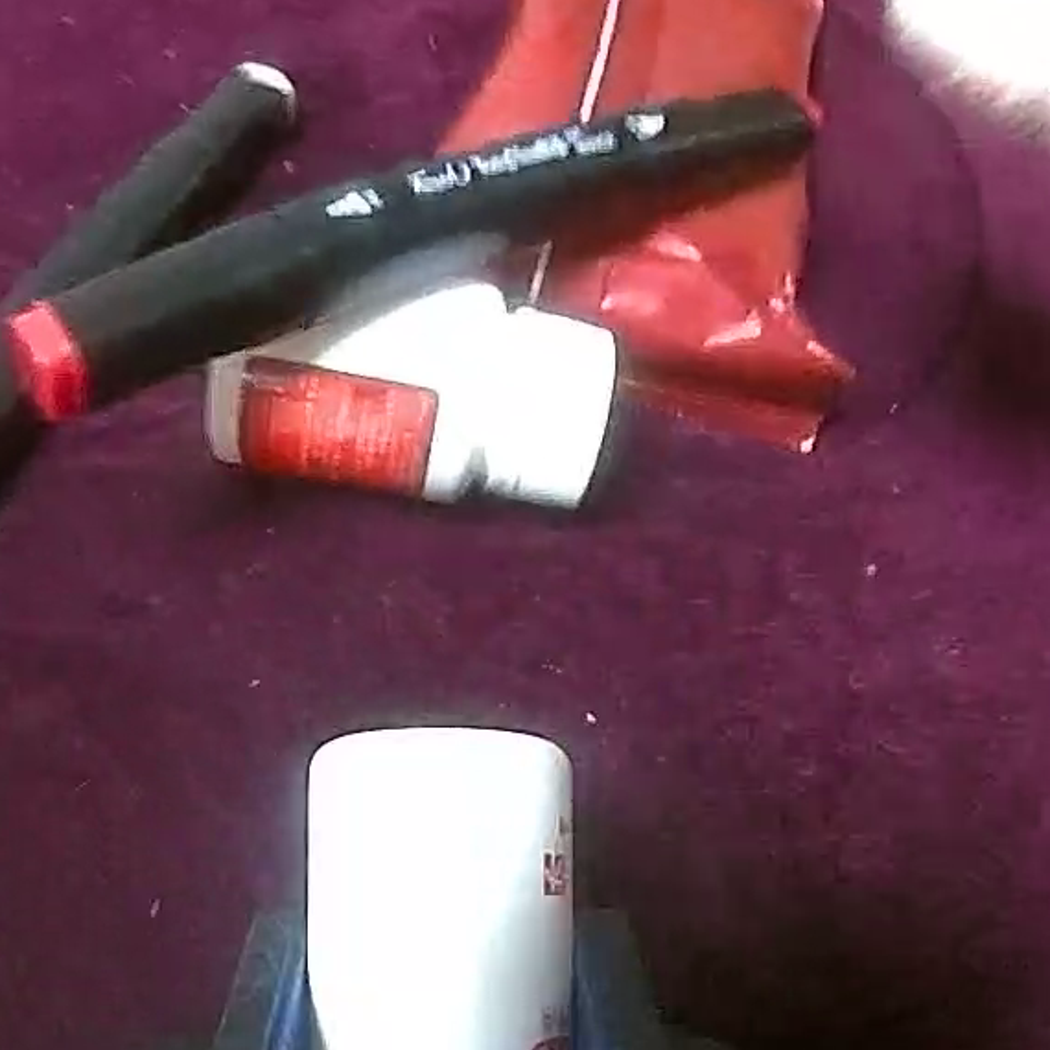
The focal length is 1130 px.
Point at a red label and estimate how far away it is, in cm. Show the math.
Location: (304, 424)
Edges: (240, 410), (430, 444)
Apparent span = √((430 − 240)² + (444 − 410)²) = 193 px
True span ≈ 2.8 cm
Distance from the camera = focal length × true span ÷ apparent span = 1130 × 2.8 ÷ 193 = 16.4 cm
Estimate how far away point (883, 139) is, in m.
0.24
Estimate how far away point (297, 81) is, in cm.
23.2
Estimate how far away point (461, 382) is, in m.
0.16
